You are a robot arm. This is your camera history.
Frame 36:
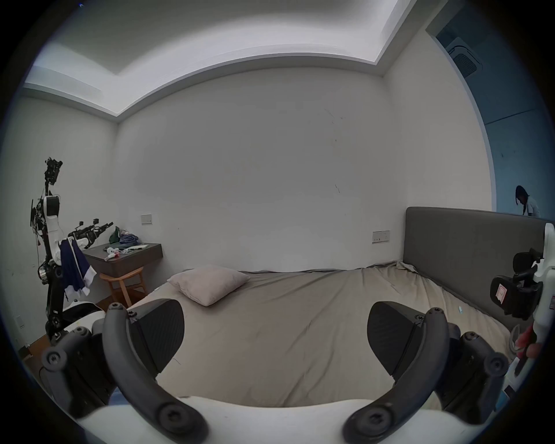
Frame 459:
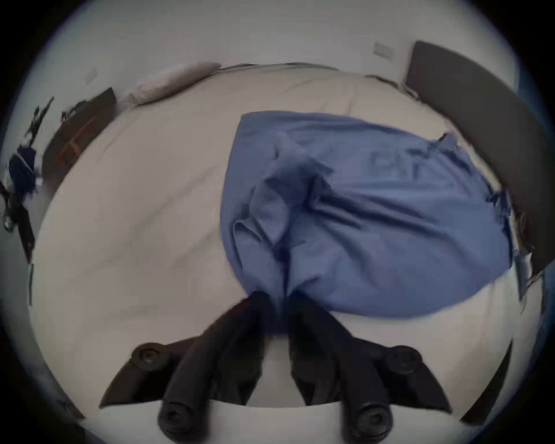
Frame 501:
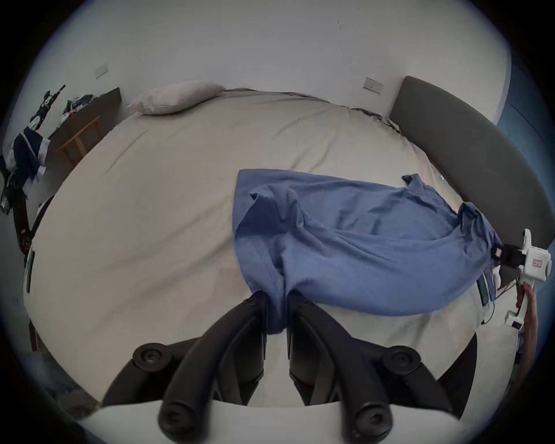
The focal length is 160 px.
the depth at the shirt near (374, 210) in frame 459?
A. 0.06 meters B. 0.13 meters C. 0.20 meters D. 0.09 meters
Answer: B
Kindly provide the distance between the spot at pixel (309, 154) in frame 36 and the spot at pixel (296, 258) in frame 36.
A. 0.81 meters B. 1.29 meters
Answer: A
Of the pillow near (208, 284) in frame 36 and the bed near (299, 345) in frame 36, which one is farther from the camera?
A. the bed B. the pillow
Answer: B
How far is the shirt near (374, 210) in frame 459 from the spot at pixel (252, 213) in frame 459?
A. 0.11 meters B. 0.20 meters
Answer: A
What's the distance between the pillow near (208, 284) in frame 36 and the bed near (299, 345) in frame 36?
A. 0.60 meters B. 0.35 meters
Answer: A
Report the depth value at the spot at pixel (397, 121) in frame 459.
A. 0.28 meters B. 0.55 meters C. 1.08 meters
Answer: A
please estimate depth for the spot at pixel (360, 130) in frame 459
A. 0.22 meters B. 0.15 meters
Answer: A
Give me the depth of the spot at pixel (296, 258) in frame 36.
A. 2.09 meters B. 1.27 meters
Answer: B
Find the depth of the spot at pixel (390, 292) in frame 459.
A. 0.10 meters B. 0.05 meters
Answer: A
